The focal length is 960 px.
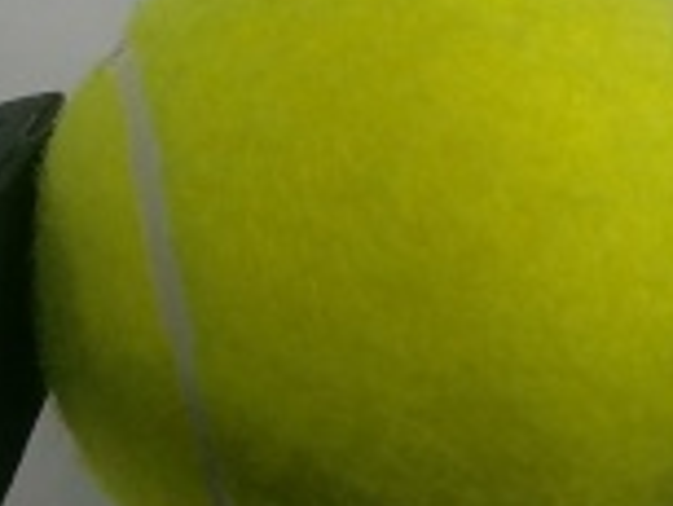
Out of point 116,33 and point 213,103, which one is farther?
point 116,33

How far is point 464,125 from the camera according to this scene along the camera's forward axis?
6.8 cm

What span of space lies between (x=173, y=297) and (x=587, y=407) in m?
0.031

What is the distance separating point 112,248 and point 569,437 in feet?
0.122

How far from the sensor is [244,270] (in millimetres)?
70

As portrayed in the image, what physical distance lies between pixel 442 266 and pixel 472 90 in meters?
0.013

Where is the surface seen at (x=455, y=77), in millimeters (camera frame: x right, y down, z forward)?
(9, -13, 69)

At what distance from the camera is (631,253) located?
0.229 feet

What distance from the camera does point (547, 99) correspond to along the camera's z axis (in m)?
0.069

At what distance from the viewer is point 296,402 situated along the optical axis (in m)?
0.070

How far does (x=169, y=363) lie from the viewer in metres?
0.073

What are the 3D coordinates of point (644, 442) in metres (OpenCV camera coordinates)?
(0.023, 0.014, 0.072)

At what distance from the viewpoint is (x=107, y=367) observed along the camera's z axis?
0.077 meters

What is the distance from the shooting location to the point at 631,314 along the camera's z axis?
7.0 cm

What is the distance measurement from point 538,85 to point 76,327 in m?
0.042

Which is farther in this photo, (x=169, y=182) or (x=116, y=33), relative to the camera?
(x=116, y=33)

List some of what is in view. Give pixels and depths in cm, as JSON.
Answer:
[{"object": "yellow-green tennis ball", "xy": [420, 261], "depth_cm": 6.8}]

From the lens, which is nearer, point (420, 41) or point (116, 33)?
point (420, 41)
